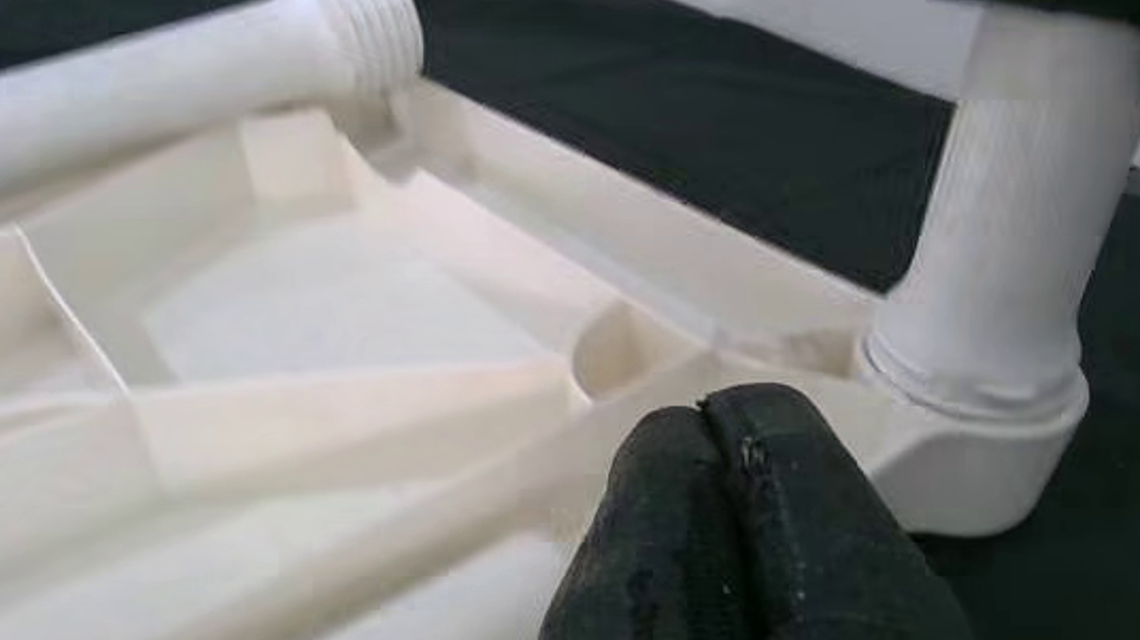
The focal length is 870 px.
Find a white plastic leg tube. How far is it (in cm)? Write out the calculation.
Position in the image: (977, 332)
Endpoints: (936, 184), (1101, 239)
Span in pixels = sqrt((1101 - 936)^2 + (239 - 184)^2) = 174 px
Physical span: about 3.6 cm
Distance = focal length * physical span / span in pixels = 870 * 3.6 / 174 = 18.0 cm
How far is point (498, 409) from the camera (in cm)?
21.2
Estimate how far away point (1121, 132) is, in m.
0.169
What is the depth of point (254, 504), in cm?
19.9
